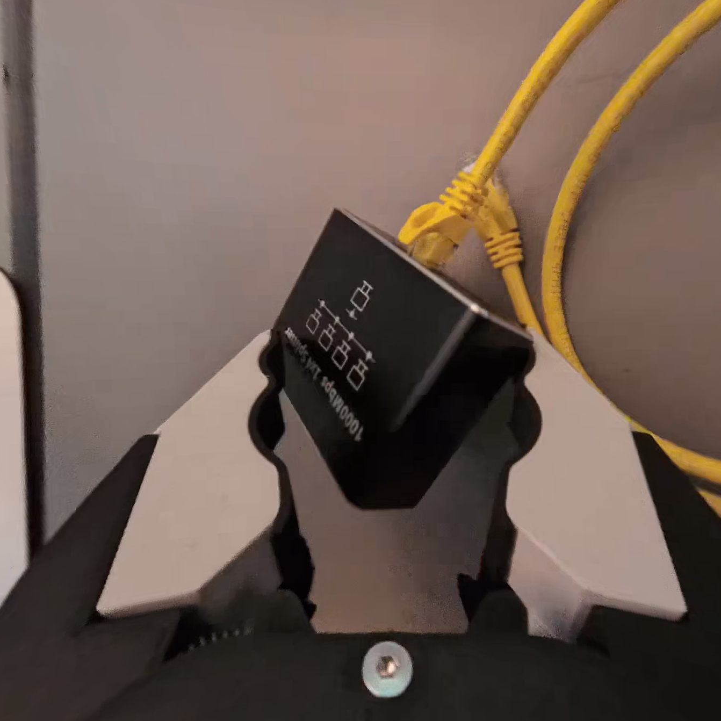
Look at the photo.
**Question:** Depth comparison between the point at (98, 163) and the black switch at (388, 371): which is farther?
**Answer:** point at (98, 163)

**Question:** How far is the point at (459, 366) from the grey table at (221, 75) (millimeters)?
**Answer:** 175

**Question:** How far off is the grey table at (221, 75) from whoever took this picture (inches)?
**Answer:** 7.7

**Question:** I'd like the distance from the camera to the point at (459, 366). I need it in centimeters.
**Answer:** 10.4

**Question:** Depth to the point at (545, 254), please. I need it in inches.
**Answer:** 5.6

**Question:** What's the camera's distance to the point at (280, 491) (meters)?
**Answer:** 0.079

